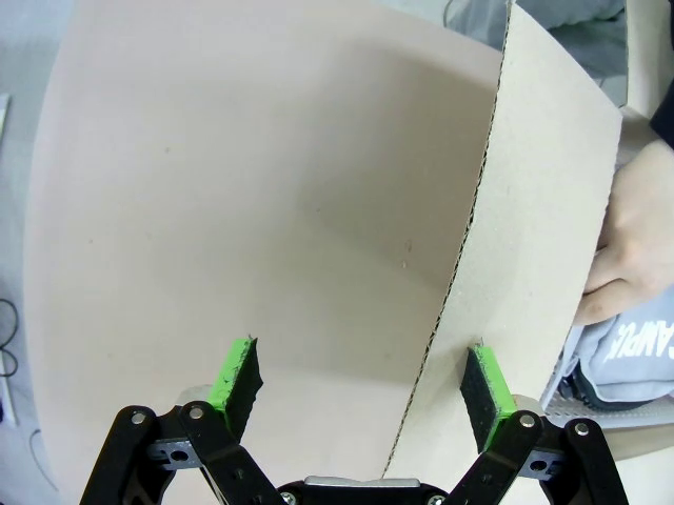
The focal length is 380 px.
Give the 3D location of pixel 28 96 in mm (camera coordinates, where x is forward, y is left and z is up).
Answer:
(227, 264, 139)

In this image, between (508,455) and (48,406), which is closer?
(508,455)

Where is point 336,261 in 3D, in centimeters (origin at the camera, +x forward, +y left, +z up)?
(28.2, 0.0, -0.2)

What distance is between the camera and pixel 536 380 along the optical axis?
0.551 ft

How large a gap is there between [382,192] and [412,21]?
13.5cm

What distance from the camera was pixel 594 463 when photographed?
0.073 meters

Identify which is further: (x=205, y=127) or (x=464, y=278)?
(x=205, y=127)

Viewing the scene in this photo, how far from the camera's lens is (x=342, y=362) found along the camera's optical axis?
30.1 centimetres

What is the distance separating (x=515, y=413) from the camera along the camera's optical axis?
0.320ft

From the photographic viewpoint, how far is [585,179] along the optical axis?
0.142 m

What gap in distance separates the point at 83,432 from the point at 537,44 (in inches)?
18.22

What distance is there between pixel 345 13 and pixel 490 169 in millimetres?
197

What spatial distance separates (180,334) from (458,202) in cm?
24.2

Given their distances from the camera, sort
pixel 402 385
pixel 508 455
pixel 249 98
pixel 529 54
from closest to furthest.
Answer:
pixel 508 455
pixel 529 54
pixel 249 98
pixel 402 385

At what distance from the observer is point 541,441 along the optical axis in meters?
0.088

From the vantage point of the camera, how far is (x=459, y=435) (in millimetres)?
156

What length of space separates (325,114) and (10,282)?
1.059ft

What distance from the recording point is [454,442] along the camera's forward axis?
157mm

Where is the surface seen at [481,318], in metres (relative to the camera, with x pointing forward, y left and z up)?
(0.138, -0.055, -0.023)

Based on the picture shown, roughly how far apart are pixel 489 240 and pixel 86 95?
0.981 feet

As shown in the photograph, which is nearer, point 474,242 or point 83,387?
point 474,242

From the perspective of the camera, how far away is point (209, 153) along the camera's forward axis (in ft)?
0.841

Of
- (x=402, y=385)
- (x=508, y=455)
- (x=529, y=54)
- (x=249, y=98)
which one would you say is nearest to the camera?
(x=508, y=455)
